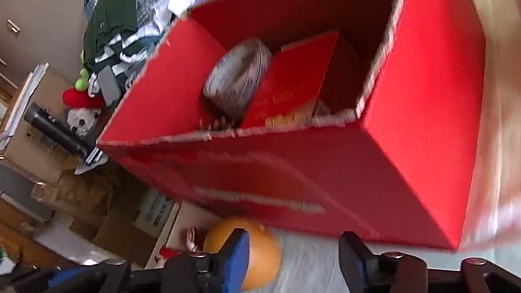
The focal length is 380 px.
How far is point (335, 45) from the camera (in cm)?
32.1
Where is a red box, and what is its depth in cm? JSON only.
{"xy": [314, 76], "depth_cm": 31.1}
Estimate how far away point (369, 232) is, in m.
0.221
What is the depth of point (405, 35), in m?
0.152
